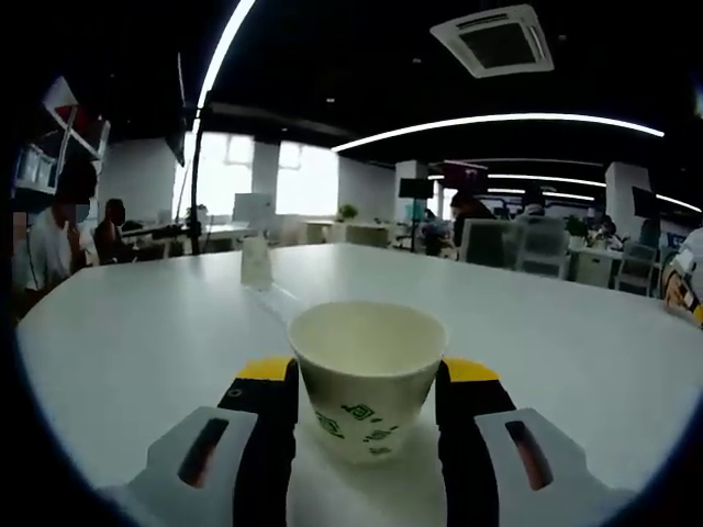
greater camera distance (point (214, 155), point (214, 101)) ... Point (214, 155).
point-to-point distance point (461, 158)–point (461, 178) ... 3.54 metres.
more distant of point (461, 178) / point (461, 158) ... Point (461, 158).
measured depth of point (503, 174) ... 5.17 metres.
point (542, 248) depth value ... 1.47 metres.
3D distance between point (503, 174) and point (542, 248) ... 4.92 metres.
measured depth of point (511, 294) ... 0.39 metres.
